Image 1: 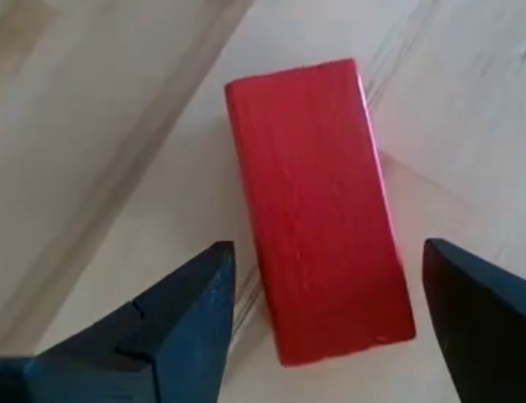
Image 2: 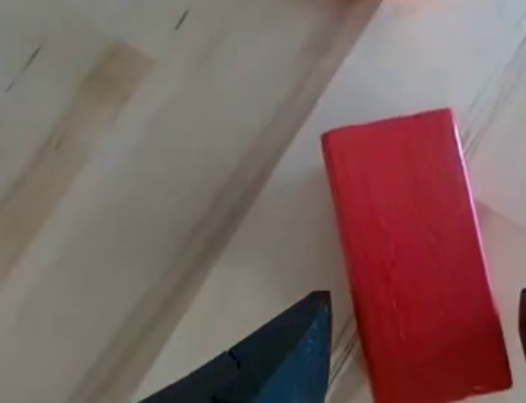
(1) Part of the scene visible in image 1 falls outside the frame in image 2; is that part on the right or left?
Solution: right
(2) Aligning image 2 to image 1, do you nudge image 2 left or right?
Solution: left
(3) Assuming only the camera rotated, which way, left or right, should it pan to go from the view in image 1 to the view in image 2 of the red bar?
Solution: left
